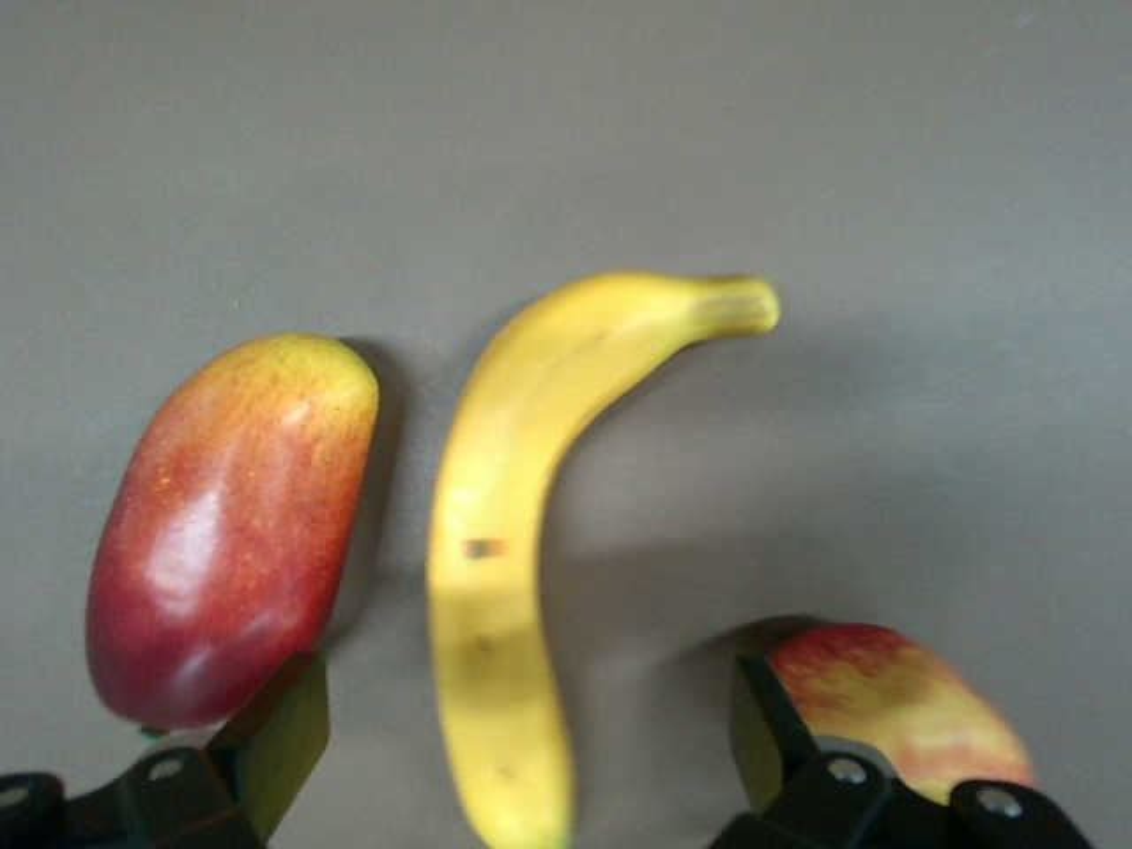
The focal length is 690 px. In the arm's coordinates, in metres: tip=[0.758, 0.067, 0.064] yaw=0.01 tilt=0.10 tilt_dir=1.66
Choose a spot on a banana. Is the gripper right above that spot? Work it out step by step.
Banana: at (512, 531)
Where the gripper would land: (537, 649)
Gap right in the picture ≈ -0.007 m
Gap up in the picture ≈ 0.035 m
Picture right, in the arm's axes = (cos(yaw), sin(yaw)) = (cos(0.01), sin(0.01)) = (1.000, 0.010)
Picture up, in the arm's axes = (-sin(yaw), cos(yaw)) = (-0.010, 1.000)
Move = gap right * picture right + gap up * picture up = -0.007 * (1.000, 0.010) + 0.035 * (-0.010, 1.000) = (-0.007, 0.035) m
Goal = tip + move = (0.758, 0.067) + (-0.007, 0.035) = (0.751, 0.102) m
Length of the move = sqrt((-0.007)^2 + 0.035^2) = 0.036 m
Lined up (within 0.02 m)? 0.036 >= 0.02, so no
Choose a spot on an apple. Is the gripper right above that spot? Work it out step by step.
Apple: at (902, 708)
Where the gripper would land: (537, 649)
Gap right in the picture ≈ 0.094 m
Gap up in the picture ≈ -0.009 m
Picture right, in the arm's axes = (cos(yaw), sin(yaw)) = (cos(0.01), sin(0.01)) = (1.000, 0.010)
Picture up, in the arm's axes = (-sin(yaw), cos(yaw)) = (-0.010, 1.000)
Move = gap right * picture right + gap up * picture up = 0.094 * (1.000, 0.010) + (-0.009) * (-0.010, 1.000) = (0.094, -0.008) m
Goal = tip + move = (0.758, 0.067) + (0.094, -0.008) = (0.852, 0.059) m
Length of the move = sqrt(0.094^2 + (-0.008)^2) = 0.094 m
Lined up (within 0.02 m)? 0.094 >= 0.02, so no
